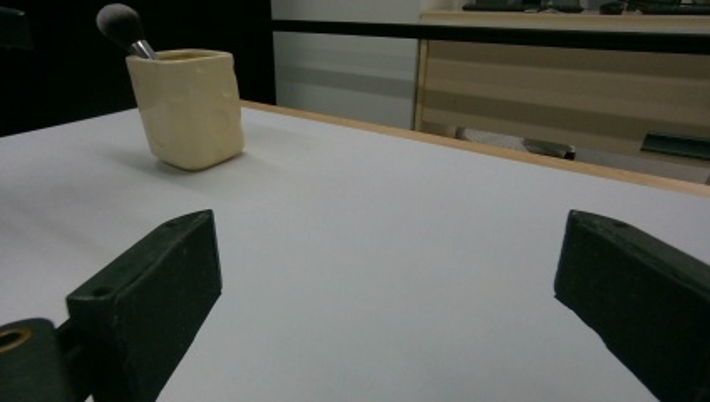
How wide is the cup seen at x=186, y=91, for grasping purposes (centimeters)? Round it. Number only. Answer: 10
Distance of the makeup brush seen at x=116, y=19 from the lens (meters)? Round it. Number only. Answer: 0.33
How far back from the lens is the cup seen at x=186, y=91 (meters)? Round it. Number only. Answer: 0.34
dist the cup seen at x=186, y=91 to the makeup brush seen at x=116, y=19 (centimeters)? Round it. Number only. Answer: 9
